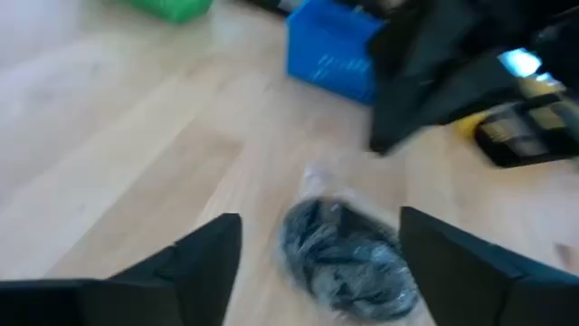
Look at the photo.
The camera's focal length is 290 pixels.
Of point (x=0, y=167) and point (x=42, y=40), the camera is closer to point (x=0, y=167).
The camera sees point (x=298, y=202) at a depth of 21.3 centimetres.
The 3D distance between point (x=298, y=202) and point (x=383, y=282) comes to 7.6 centimetres.
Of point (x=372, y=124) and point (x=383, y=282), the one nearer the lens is point (x=372, y=124).
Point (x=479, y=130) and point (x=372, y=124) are 11.2 centimetres apart.
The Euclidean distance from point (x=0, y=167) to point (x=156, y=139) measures 8.8 centimetres.
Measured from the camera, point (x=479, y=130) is 20.1 centimetres away.
